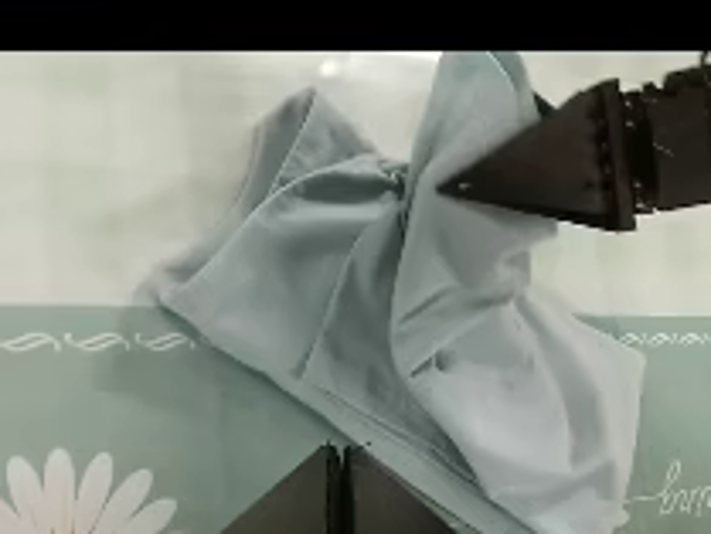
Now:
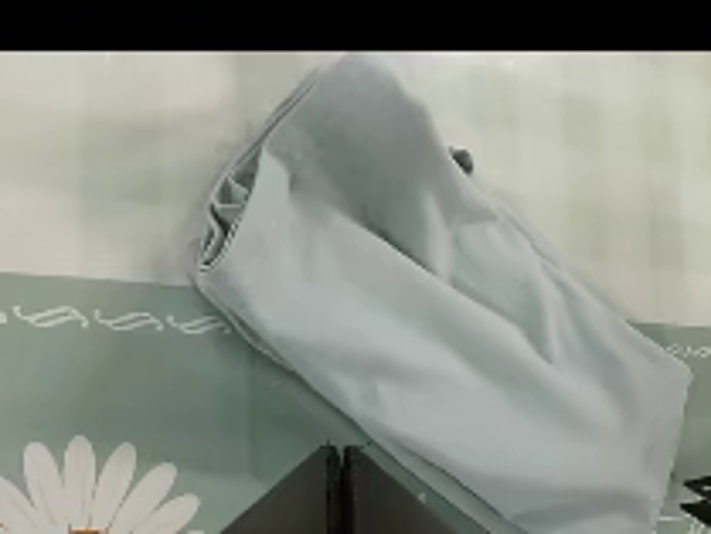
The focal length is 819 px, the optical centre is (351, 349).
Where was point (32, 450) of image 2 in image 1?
[14, 464]
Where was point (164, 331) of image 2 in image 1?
[131, 349]
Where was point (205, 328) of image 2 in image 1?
[171, 344]
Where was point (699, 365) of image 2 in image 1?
[653, 352]
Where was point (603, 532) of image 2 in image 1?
[573, 514]
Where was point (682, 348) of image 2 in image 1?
[637, 337]
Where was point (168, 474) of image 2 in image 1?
[145, 480]
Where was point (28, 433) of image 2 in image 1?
[10, 449]
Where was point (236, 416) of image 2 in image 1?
[206, 423]
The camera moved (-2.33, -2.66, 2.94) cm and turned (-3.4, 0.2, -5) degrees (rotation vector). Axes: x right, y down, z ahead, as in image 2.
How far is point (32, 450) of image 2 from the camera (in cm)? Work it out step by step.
Match in image 1: (14, 464)
Lens distortion: small
Without the rotation = (14, 464) rotated by (3.4, -0.2, 5) degrees = (6, 385)
Shift in y = 385 − 450 = -65 px
Pixels from centre = 385 − 349 = 36 px
Depth = (focal length × move down − pixels from centre × move ahead) ÷ shift = (819 × (-2.66) − 36 × 2.94) ÷ (-65) = (-2178.54 − 105.84) ÷ (-65) = -2284.38 ÷ (-65) = 35.1 cm
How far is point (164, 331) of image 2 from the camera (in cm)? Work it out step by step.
Match in image 1: (131, 349)
Lens distortion: small
Without the rotation = (131, 349) rotated by (3.4, -0.2, 5) degrees = (130, 281)
Shift in y = 281 − 331 = -50 px
Pixels from centre = 281 − 349 = -68 px
Depth = (focal length × move down − pixels from centre × move ahead) ÷ shift = (819 × (-2.66) − (-68) × 2.94) ÷ (-50) = (-2178.54 − (-199.92)) ÷ (-50) = -1978.62 ÷ (-50) = 39.6 cm
